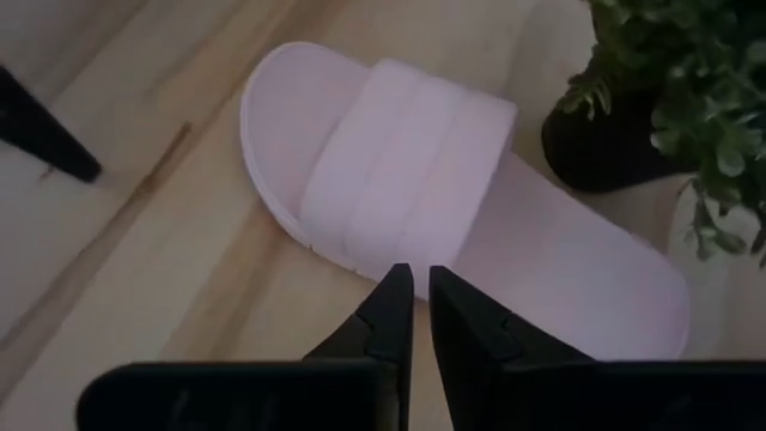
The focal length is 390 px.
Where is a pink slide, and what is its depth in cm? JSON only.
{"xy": [395, 183], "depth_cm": 16.3}
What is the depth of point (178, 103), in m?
0.207
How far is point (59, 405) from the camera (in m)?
0.162
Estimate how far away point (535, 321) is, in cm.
19.6
